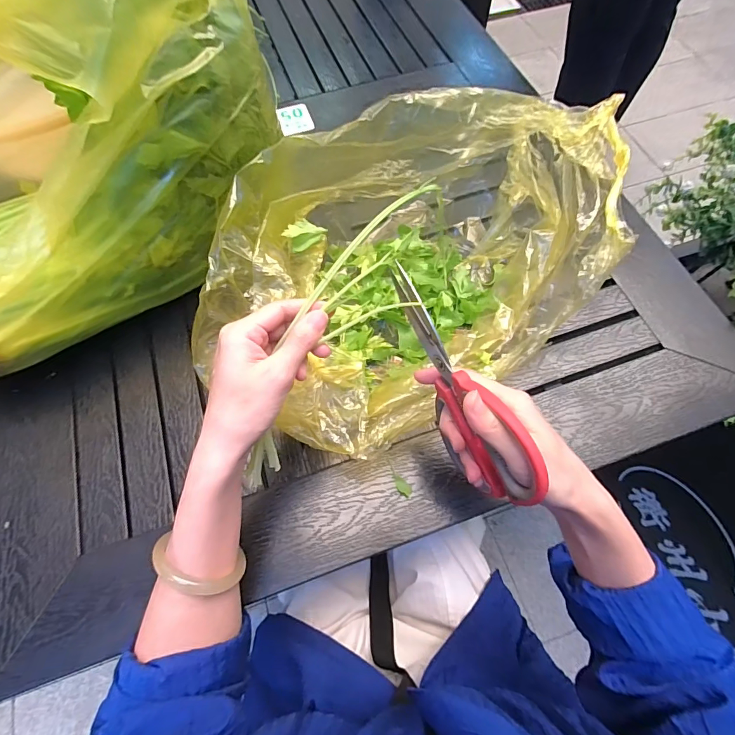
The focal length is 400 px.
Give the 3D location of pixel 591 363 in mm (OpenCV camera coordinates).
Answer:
(242, -4, 435)

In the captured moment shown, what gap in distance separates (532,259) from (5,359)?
1.650 ft

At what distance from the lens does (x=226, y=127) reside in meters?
0.35

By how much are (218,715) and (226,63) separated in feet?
1.59

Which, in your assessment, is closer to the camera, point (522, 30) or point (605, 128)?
point (605, 128)

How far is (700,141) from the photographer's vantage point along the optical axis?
0.62m

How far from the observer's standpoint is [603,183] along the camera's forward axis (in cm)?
37.7

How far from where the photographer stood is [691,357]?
43.6cm

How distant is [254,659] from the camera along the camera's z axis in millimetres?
551

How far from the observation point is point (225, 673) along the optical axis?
29.6 cm

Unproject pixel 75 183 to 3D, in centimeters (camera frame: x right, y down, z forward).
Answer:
(-22.3, -14.0, 30.7)

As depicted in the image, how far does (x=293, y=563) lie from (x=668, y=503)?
0.72 meters

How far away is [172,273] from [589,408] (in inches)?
18.01

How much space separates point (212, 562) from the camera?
0.28 meters

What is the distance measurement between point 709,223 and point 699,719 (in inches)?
21.88

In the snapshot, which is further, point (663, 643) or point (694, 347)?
point (694, 347)

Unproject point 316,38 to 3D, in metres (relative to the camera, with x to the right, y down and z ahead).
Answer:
(-0.087, -0.561, 0.686)

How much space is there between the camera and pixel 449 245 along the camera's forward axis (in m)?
0.48

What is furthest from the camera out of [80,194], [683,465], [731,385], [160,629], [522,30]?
[522,30]

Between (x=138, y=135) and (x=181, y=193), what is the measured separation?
2.41 inches

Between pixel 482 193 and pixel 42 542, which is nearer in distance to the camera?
pixel 42 542

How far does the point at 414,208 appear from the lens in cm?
49.5

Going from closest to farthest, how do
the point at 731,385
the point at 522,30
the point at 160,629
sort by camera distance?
the point at 160,629 → the point at 731,385 → the point at 522,30
